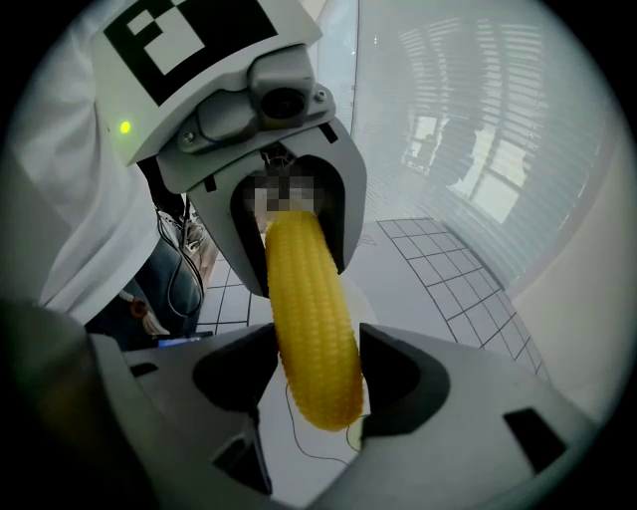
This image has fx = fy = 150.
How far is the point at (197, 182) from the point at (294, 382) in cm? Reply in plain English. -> I get 11.5 cm.
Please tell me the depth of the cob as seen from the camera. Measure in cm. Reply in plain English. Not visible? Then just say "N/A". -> It's 7.5 cm away.
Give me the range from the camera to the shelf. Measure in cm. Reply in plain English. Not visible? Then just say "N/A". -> N/A
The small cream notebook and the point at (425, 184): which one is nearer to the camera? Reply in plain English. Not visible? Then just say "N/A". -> N/A
